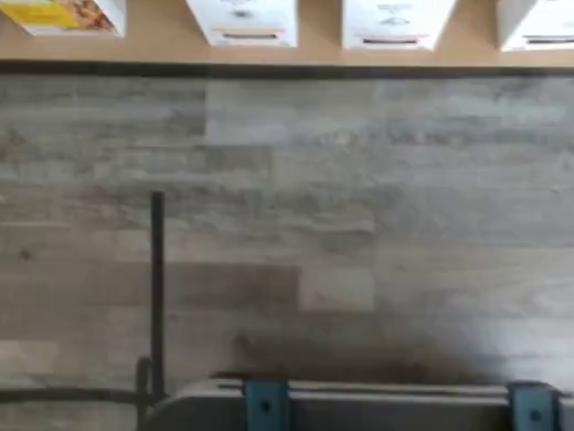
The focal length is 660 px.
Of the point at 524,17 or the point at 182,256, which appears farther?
the point at 182,256

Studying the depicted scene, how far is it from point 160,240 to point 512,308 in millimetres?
506

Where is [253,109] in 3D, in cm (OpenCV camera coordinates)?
(-4.9, -15.4, 97.7)

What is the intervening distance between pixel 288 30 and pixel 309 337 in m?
0.42

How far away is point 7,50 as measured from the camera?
930 mm

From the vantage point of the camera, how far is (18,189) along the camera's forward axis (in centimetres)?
99.0

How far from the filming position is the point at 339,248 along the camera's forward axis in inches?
37.31

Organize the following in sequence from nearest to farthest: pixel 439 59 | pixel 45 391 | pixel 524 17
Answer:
1. pixel 524 17
2. pixel 439 59
3. pixel 45 391

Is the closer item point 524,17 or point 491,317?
point 524,17

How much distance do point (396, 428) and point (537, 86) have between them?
0.57 metres

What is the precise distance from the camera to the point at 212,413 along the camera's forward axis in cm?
61.3

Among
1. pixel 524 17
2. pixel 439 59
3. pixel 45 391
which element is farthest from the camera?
pixel 45 391

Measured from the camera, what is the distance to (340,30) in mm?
904

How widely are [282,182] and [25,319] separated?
42.6 centimetres

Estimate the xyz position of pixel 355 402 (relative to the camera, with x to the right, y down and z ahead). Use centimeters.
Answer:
(6.4, 17.2, 61.2)

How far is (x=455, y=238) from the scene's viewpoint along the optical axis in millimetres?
937

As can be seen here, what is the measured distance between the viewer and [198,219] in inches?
38.06

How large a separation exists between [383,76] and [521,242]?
301 mm

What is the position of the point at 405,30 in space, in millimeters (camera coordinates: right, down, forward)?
(143, -222, 813)

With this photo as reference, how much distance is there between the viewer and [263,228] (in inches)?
37.76

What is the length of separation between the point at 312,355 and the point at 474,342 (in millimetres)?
223

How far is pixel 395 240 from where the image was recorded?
3.093 feet
